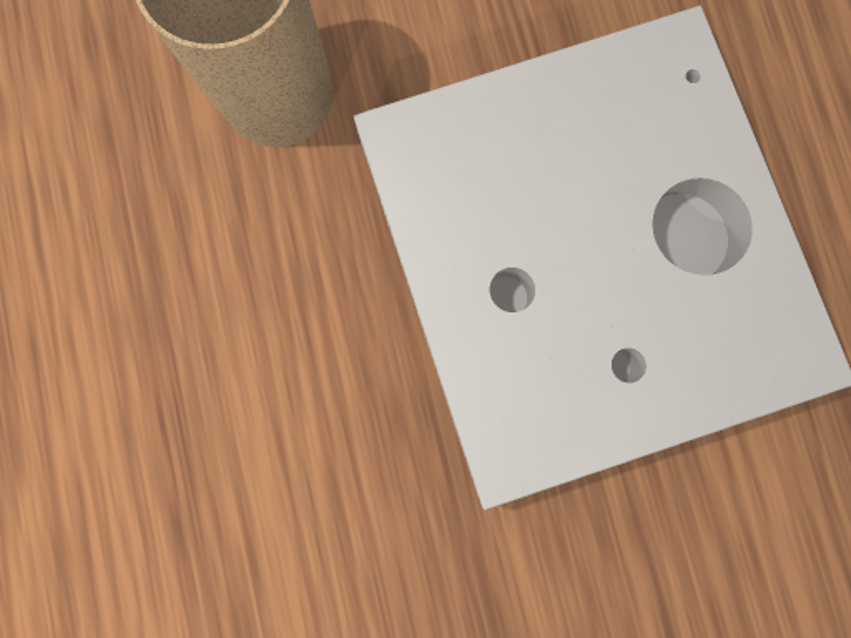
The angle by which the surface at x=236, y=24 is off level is 89 deg.
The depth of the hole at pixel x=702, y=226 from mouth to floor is 0.02 m.
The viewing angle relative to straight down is 7 deg.
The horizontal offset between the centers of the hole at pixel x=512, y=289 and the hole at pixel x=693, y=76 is 0.11 m.
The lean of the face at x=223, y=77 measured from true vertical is 0 deg.
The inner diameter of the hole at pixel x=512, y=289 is 0.02 m.
